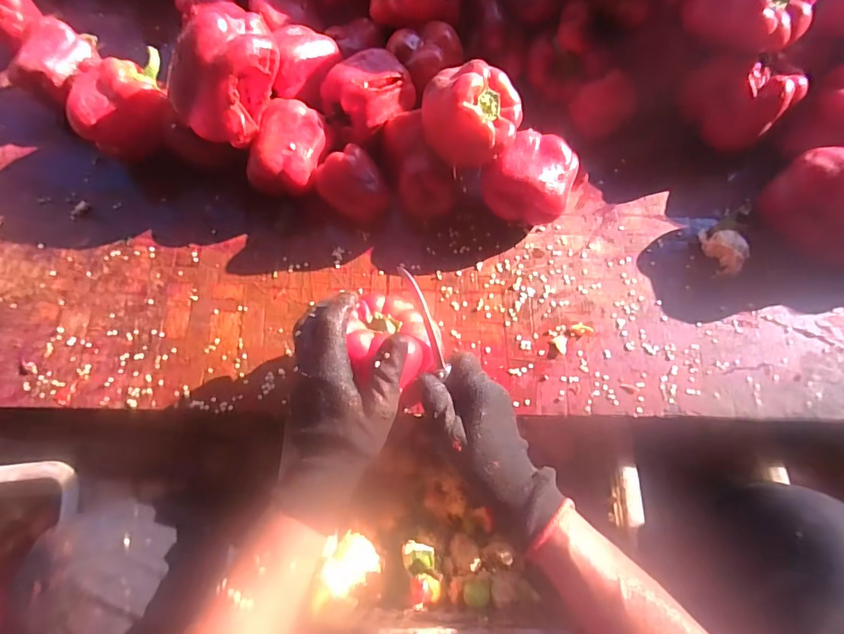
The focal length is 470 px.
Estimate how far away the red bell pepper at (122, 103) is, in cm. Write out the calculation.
Opposite edges: (148, 46), (148, 156)
True size ≈ 11.9 cm
Size in the image = 156 - 46 = 110 px
Depth = focal length × true size / size in the image = 470 × 11.9 / 110 = 50.8 cm
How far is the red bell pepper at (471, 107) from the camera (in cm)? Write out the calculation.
Opposite edges: (471, 59), (471, 168)
True size ≈ 10.1 cm
Size in the image = 168 - 59 = 109 px
Depth = focal length × true size / size in the image = 470 × 10.1 / 109 = 43.6 cm
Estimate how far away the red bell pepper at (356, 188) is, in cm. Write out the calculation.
Opposite edges: (328, 154), (376, 218)
True size ≈ 8.3 cm
Size in the image = √((376 - 328)² + (218 - 154)²) = 80 px
Depth = focal length × true size / size in the image = 470 × 8.3 / 80 = 48.8 cm
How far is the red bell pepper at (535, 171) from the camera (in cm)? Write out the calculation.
Opposite edges: (481, 177), (576, 177)
True size ≈ 9.8 cm
Size in the image = 576 - 481 = 95 px
Depth = focal length × true size / size in the image = 470 × 9.8 / 95 = 48.5 cm
